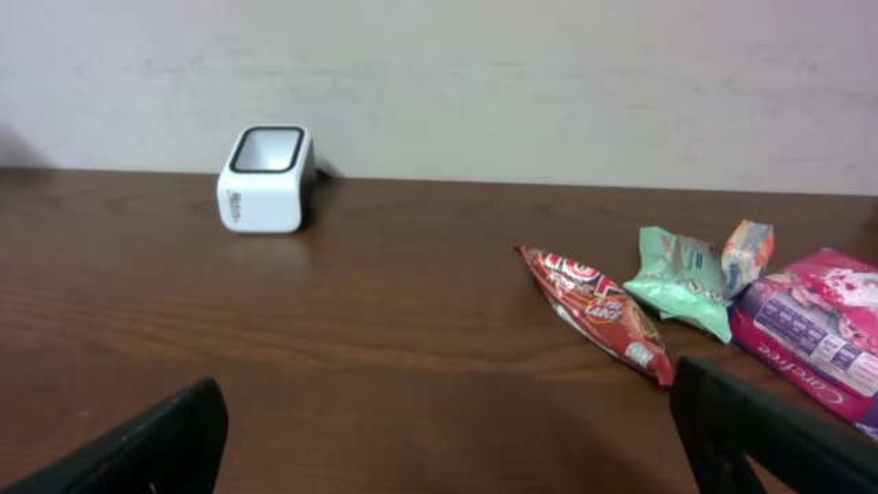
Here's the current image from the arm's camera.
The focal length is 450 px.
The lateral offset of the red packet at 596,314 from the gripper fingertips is five inches right.
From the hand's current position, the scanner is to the left.
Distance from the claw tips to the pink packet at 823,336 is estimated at thirteen inches.
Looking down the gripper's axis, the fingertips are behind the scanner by fifteen inches.
